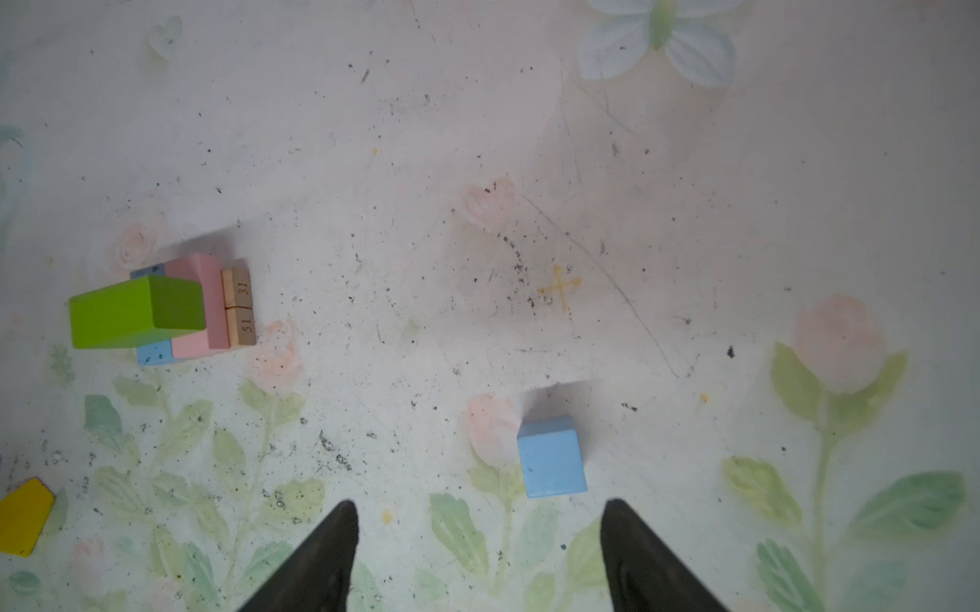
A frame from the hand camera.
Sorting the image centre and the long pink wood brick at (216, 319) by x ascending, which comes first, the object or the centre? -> the object
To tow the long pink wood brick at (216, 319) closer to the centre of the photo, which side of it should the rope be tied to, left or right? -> right
